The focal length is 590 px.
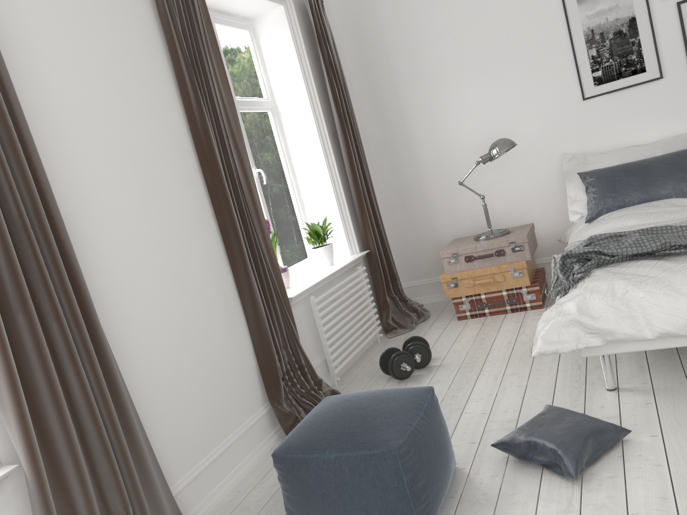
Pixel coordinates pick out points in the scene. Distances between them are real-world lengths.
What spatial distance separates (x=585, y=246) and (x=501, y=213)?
71.1 inches

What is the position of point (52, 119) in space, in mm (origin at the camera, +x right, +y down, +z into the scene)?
(-1127, -537, 2305)

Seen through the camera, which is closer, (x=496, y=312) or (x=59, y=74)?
(x=59, y=74)

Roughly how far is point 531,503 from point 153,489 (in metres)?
1.38

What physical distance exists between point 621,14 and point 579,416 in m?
3.25

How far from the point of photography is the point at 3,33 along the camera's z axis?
7.16 ft

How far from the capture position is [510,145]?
4249 millimetres

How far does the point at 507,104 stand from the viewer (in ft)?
15.5

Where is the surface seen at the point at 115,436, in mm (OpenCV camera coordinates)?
(-789, 620, 2062)

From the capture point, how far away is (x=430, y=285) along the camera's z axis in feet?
17.4

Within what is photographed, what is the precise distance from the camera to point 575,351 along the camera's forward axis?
3.34 m

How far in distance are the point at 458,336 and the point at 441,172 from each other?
1556 millimetres

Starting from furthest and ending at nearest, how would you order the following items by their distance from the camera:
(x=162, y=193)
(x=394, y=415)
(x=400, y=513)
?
1. (x=162, y=193)
2. (x=394, y=415)
3. (x=400, y=513)

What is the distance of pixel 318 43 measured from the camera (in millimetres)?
4554

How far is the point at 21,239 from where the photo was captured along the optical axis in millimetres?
1946

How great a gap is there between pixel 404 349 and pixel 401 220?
1.72 metres

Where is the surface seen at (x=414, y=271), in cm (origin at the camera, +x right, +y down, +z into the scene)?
(64, 12, 535)

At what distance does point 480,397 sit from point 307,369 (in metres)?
0.99

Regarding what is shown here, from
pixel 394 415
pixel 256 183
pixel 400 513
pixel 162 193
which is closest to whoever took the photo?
pixel 400 513

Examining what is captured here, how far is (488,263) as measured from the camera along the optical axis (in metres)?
4.36

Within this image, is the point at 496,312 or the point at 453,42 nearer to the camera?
the point at 496,312

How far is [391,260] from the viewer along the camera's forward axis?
4875mm
